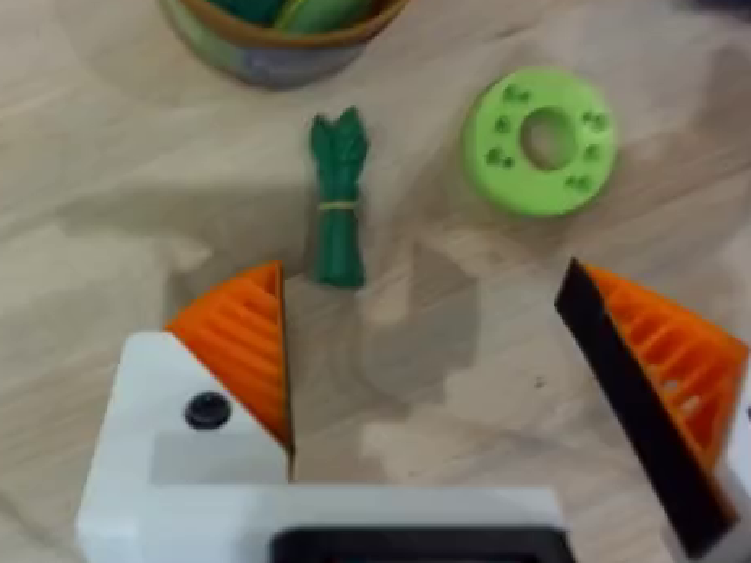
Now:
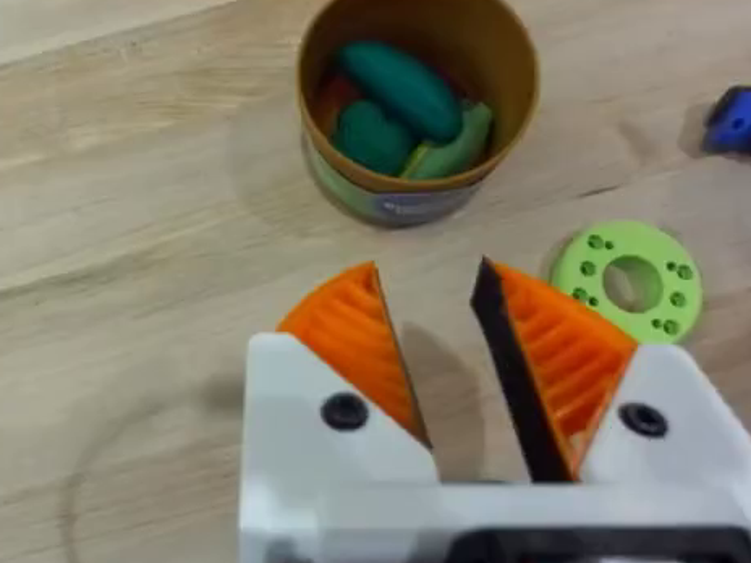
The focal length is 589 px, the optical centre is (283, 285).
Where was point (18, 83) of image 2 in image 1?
out of view
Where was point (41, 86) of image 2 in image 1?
out of view
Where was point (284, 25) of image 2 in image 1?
out of view
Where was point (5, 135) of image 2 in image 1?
out of view
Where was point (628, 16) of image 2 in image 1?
out of view
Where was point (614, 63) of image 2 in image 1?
out of view
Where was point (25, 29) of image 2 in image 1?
out of view
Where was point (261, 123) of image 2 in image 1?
out of view
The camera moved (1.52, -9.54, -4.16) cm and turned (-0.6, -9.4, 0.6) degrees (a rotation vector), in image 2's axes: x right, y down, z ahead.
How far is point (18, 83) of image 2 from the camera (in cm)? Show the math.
Same point in image 1: out of view, so can't triangulate
Depth ~ 40.8 cm
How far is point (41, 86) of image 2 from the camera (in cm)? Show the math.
Same point in image 1: out of view, so can't triangulate
Depth ~ 40.8 cm
